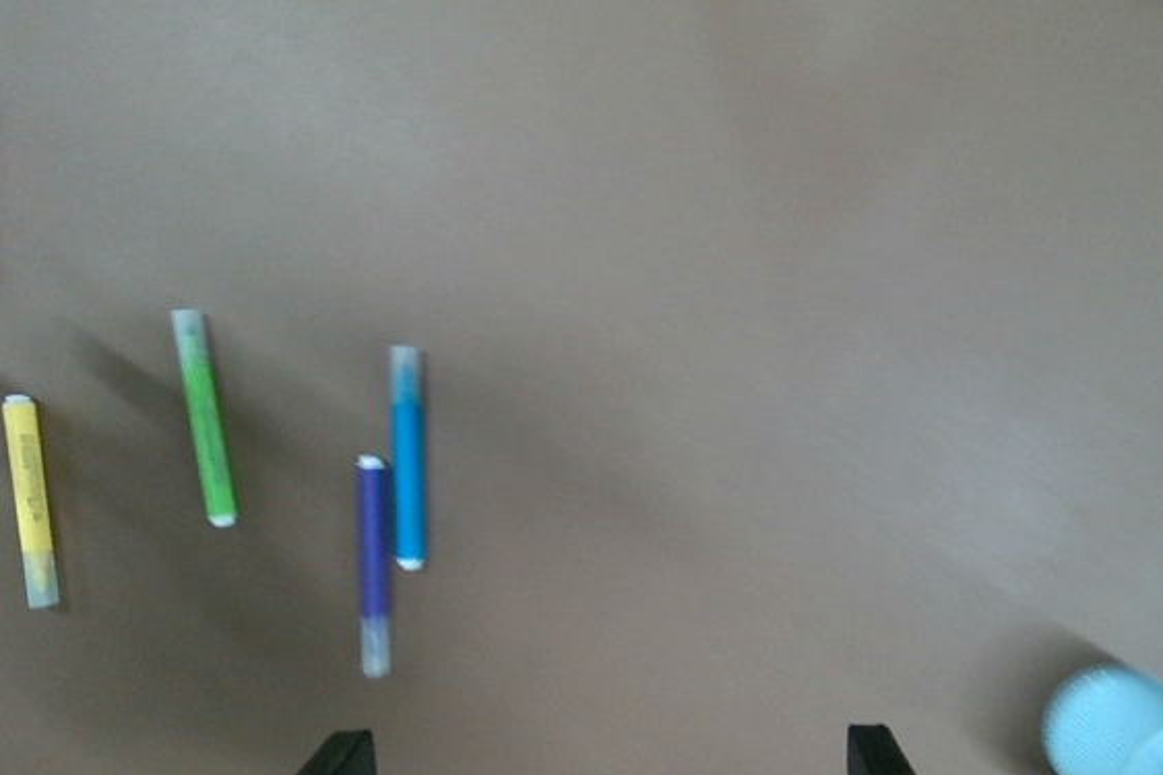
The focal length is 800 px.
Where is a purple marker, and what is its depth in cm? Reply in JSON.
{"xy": [374, 478], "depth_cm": 47.1}
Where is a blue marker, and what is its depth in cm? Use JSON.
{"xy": [405, 358], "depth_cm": 47.3}
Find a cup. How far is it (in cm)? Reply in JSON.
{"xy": [1108, 730], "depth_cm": 40.9}
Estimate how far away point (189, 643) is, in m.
0.497
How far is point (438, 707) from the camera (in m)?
0.489
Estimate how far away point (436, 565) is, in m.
0.483
